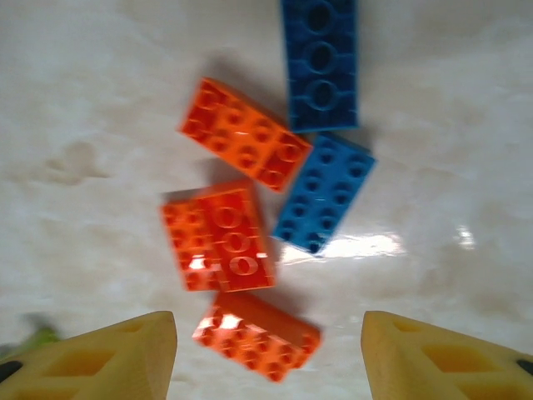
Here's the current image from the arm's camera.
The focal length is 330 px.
**Would the orange lego at 245,328 make it through a 65 millimetres-wide passage? Reply YES or NO.**
YES

**What size is the blue lego at 337,167 along its longest edge? A rough figure will do.**
about 63 millimetres

**I'd like to know the width of the blue lego at 337,167. A rough figure will do.**
about 30 millimetres

**i need the depth for the blue lego at 337,167
A rough figure will do.**
about 163 millimetres

**If I drew a straight line from the blue lego at 337,167 to the orange lego at 245,328, how long would it be? A rough figure will do.**
about 112 millimetres

